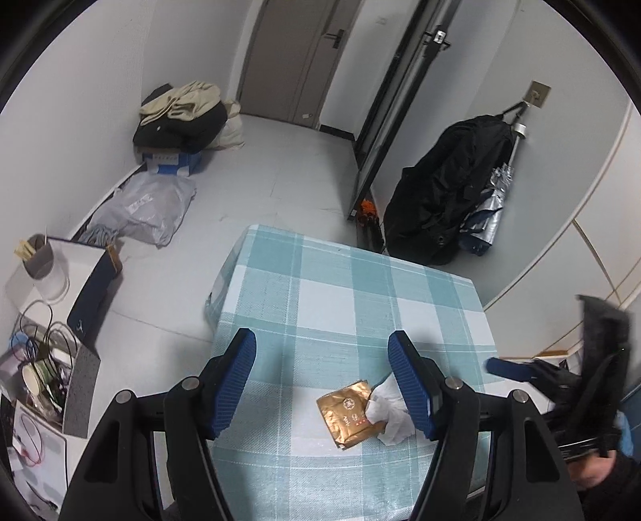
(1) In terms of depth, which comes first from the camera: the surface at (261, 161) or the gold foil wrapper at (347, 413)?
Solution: gold foil wrapper at (347, 413)
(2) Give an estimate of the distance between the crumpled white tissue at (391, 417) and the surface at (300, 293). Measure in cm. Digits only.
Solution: 18.2
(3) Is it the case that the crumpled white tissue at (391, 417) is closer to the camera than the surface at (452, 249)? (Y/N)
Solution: Y.
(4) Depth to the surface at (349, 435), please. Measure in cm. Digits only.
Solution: 20.6
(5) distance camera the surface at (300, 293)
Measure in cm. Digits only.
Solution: 30.7
